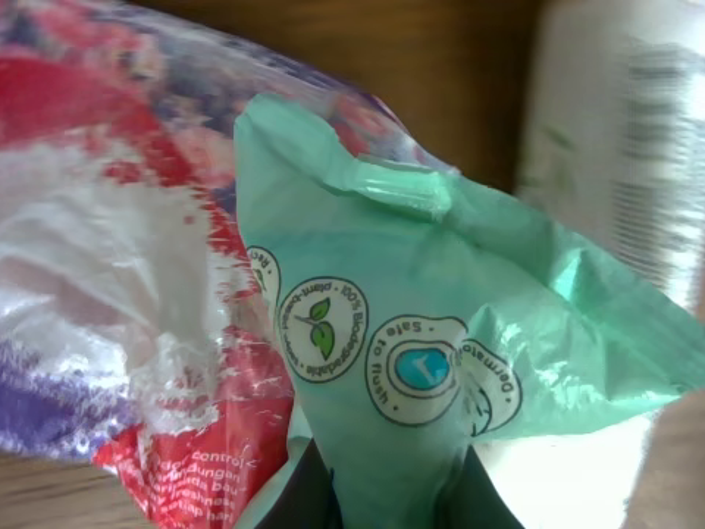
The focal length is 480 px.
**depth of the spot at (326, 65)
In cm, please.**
16.5 cm or so.

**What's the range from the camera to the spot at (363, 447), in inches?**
I'd estimate 2.9 in.

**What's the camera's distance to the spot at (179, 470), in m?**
The depth is 0.127 m.

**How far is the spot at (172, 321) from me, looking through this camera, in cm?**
That's 12.5 cm.

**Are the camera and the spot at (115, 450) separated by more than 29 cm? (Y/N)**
N

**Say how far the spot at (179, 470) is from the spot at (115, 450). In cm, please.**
My estimate is 2.0 cm.

